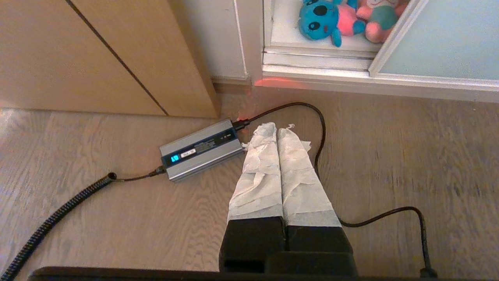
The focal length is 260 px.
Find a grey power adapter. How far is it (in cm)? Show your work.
Pixel: (201, 150)
Endpoints: (163, 166), (236, 135)
Size in pixels = √((236 - 163)² + (166 - 135)²) = 79 px
Real size ≈ 22.0 cm
Depth = focal length × real size / size in pixels = 260 × 22.0 / 79 = 72.4 cm
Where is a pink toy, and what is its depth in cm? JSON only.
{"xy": [380, 18], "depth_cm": 70.9}
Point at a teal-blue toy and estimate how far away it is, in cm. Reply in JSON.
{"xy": [317, 18], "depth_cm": 71.2}
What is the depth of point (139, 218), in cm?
72.1
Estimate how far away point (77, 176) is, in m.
0.77
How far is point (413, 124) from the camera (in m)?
0.77
